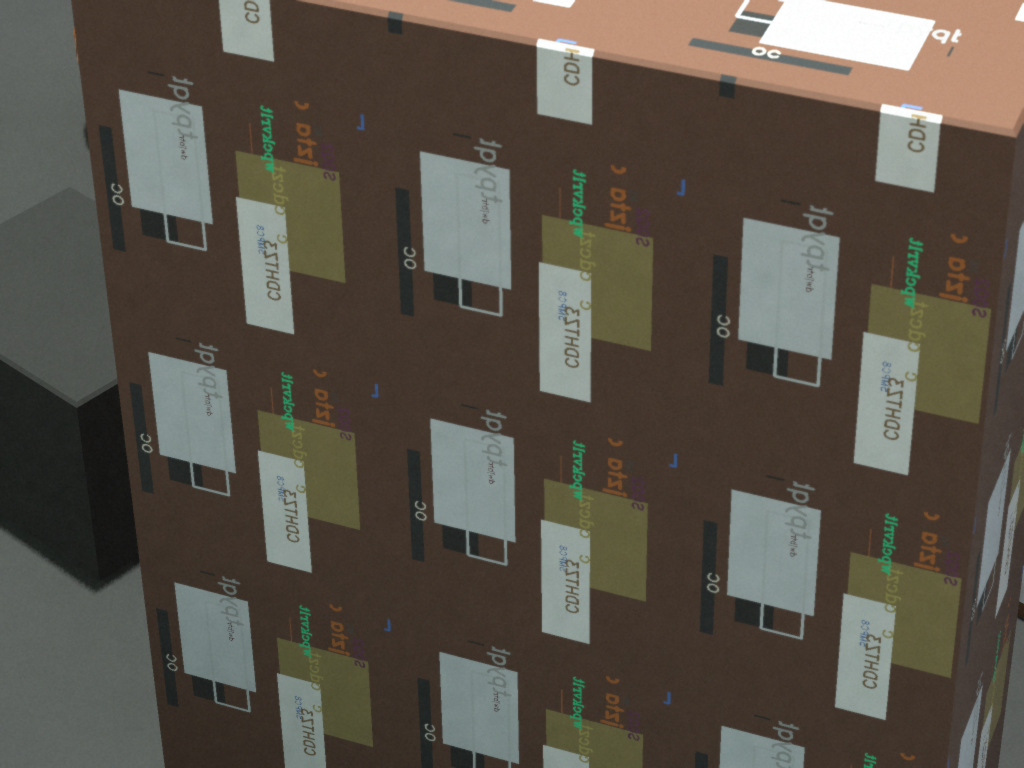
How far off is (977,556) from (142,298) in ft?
0.508

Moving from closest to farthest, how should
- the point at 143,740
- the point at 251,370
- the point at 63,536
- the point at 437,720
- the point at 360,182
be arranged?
the point at 360,182 < the point at 251,370 < the point at 437,720 < the point at 143,740 < the point at 63,536

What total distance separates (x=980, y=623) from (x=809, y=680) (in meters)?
0.032

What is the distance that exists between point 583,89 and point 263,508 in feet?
0.402

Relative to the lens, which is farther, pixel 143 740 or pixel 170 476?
pixel 143 740

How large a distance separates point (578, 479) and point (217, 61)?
0.096 metres

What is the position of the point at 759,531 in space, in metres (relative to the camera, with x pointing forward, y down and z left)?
(0.489, 0.025, -0.042)

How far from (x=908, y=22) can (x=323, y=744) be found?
19.9cm

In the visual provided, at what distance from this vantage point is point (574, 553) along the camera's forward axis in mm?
508

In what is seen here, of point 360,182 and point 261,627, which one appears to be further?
point 261,627

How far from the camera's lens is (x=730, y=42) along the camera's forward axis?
17.57 inches

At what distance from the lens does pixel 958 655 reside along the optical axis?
1.602ft

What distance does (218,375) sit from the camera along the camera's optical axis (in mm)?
516

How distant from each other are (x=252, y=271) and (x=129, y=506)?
0.511 feet

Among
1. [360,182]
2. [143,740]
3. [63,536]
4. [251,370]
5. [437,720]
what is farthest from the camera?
[63,536]

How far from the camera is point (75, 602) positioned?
640 mm

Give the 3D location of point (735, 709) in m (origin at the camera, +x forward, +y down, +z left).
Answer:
(0.516, 0.059, -0.040)

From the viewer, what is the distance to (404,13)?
1.492 ft

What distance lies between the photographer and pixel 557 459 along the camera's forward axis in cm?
49.7

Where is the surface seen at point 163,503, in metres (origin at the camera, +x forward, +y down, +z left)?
(0.541, 0.023, 0.066)

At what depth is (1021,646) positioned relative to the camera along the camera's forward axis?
0.624m

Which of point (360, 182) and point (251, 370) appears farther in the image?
point (251, 370)

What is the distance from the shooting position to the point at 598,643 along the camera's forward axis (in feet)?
1.704
